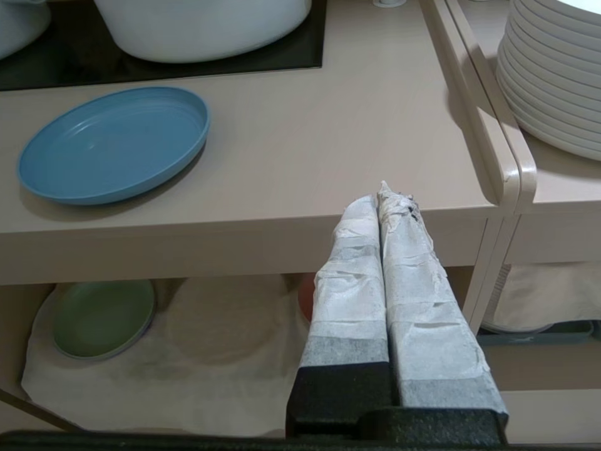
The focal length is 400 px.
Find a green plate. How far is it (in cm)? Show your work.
Pixel: (102, 318)
Opposite edges: (53, 322), (153, 318)
Apparent span = sqrt((153 - 53)^2 + (322 - 318)^2) = 100 px
Physical span ≈ 20.0 cm
Depth = focal length * physical span / apparent span = 400 * 20.0 / 100 = 80.0 cm
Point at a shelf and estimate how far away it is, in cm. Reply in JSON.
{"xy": [243, 401], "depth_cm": 74.0}
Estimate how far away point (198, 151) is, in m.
0.43
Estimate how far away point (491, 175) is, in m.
0.37
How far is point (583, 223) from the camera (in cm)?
37.3
